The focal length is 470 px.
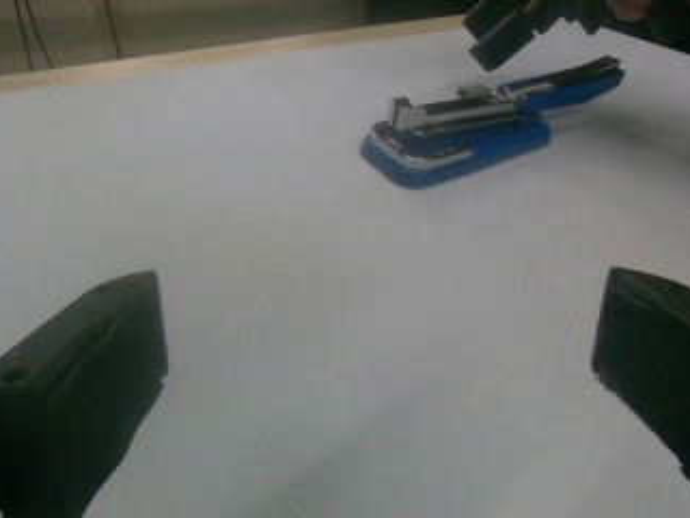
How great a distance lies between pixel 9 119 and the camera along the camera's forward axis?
0.29 metres

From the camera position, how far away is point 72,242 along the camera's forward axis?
8.57 inches

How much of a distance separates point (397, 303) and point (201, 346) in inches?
3.33

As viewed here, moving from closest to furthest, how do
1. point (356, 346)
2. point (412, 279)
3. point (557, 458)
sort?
point (557, 458) → point (356, 346) → point (412, 279)

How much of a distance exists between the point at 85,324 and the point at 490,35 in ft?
1.15

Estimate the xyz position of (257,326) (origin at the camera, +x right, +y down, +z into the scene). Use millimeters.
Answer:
(-36, 28, 191)

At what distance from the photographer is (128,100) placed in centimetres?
32.9

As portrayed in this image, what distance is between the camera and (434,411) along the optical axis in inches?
6.67

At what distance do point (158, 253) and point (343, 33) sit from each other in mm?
437

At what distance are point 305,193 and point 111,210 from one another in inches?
4.03

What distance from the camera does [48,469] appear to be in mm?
59

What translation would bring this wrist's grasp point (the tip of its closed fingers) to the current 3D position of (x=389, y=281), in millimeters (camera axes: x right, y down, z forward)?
(14, 3, 103)

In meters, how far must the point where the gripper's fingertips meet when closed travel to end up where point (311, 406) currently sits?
0.07

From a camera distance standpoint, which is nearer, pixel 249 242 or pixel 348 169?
pixel 249 242

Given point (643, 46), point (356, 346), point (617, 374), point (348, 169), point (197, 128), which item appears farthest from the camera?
point (643, 46)

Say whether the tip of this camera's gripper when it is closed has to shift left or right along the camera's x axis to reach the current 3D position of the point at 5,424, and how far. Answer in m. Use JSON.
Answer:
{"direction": "left", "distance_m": 0.049}

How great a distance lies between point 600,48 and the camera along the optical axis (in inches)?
19.59

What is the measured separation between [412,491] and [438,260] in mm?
113

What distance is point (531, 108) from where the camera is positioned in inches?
12.52

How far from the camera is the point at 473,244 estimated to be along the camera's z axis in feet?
0.79

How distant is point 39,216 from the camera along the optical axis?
0.753ft

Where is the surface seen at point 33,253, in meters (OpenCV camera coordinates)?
(-0.143, -0.002, 0.210)

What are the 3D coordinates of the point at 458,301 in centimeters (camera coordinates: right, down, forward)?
(5.0, 1.9, 21.1)

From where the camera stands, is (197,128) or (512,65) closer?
(197,128)

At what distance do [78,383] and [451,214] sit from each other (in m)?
0.22

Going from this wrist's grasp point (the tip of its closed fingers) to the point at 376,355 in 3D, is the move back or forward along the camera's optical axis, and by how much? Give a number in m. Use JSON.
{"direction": "forward", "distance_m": 0.071}
